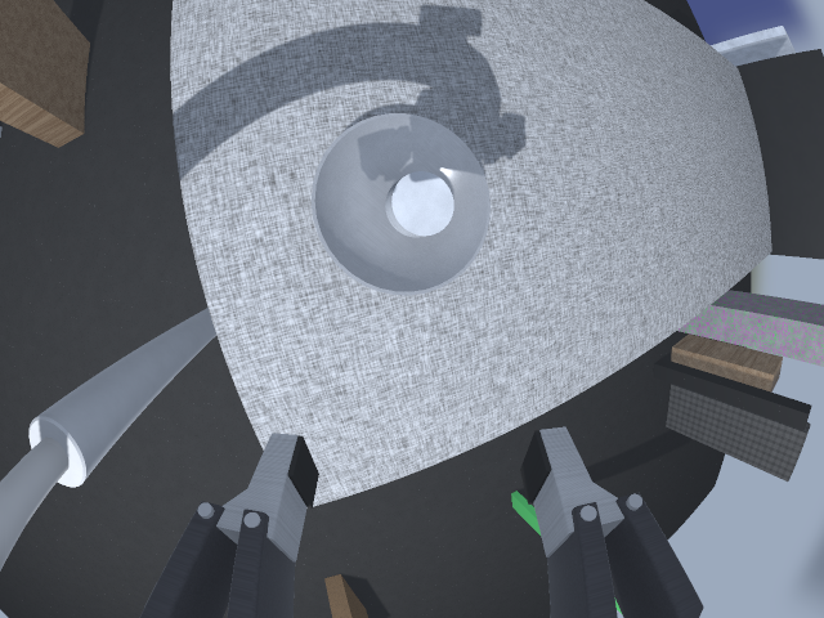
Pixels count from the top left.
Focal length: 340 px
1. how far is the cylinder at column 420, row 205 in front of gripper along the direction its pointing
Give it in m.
0.228 m
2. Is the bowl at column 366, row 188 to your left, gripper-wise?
yes
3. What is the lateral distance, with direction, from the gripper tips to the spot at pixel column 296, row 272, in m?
left 0.103 m
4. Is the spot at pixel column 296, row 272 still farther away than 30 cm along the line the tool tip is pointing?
no
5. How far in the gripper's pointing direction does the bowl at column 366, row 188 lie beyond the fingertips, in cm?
24.3 cm
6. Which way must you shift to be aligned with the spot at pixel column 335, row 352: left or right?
left
